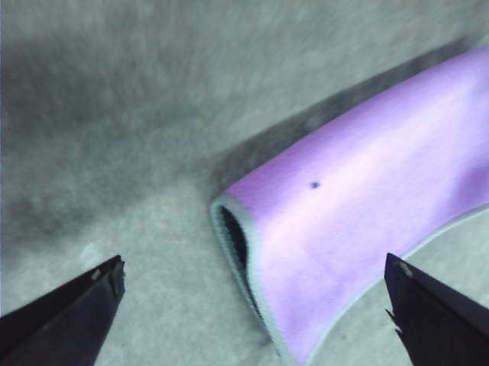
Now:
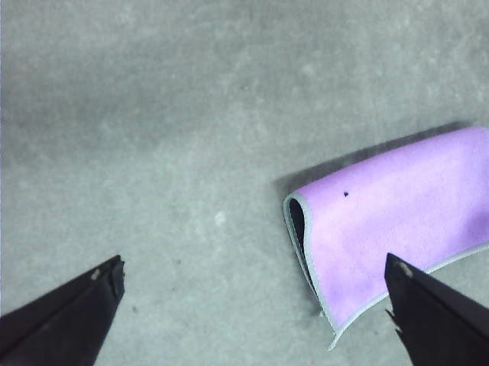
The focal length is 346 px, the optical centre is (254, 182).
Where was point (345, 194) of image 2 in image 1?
[314, 185]
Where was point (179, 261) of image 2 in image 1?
hidden
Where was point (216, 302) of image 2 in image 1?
out of view
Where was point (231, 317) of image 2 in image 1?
out of view
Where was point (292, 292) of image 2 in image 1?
[232, 327]
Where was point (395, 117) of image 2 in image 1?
[386, 35]
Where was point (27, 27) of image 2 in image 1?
out of view
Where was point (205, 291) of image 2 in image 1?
out of view
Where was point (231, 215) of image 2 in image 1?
[114, 245]
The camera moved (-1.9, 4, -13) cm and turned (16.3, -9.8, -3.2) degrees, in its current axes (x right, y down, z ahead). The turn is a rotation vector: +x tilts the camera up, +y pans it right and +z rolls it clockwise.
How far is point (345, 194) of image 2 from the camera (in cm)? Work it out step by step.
Same point in image 1: (314, 185)
Lens distortion: small
With the camera's turn undone = (314, 185) rotated by (-16.3, 9.8, 3.2) degrees = (379, 295)
Shift in y = 295 − 194 = 101 px
Pixels from centre = 295 − 182 = 113 px
Depth = (focal length × move down − pixels from centre × move ahead) / shift = (346 × 4 − 113 × (-13)) / 101 = (1384 − (-1469)) / 101 = 2853 / 101 = 28.2 cm
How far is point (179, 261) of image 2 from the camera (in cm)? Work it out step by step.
Same point in image 1: hidden, so can't triangulate
Depth by eye ≈ 25.7 cm
